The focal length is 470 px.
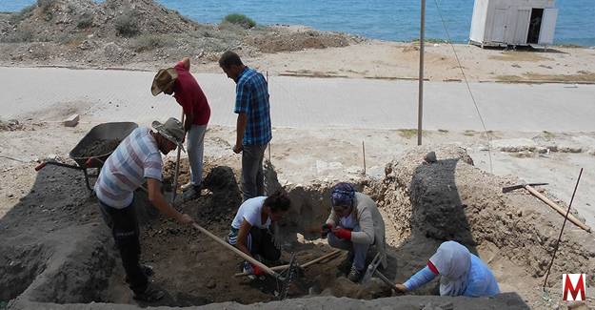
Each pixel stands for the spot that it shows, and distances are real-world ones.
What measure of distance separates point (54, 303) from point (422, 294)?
3.32 metres

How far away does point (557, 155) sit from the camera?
901 cm

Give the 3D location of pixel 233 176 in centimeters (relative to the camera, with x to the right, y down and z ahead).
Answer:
(-87, 30, 634)

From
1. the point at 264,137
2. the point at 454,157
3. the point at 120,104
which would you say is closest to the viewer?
the point at 264,137

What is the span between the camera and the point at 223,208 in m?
6.02

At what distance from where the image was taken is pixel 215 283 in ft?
15.8

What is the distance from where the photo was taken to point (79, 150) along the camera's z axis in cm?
589

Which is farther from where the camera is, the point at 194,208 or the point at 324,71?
the point at 324,71

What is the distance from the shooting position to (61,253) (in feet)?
14.4

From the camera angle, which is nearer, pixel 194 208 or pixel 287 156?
pixel 194 208

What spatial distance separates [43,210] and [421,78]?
5.75 metres

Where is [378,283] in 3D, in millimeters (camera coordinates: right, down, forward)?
(760, 1207, 4383)

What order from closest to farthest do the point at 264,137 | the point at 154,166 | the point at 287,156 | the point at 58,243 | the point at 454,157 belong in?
the point at 154,166 → the point at 58,243 → the point at 264,137 → the point at 454,157 → the point at 287,156

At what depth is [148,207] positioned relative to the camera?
5859 millimetres

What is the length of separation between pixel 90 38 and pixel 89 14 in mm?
2005

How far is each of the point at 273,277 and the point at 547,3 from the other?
2024 centimetres

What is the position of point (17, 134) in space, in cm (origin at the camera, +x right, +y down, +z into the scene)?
(-531, -40, 884)

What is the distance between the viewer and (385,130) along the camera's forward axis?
33.2 feet

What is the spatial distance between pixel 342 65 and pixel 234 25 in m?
9.94

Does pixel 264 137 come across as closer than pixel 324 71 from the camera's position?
Yes

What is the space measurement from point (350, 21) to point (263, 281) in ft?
147

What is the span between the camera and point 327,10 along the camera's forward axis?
5809 cm

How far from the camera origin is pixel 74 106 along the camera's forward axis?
11055 mm
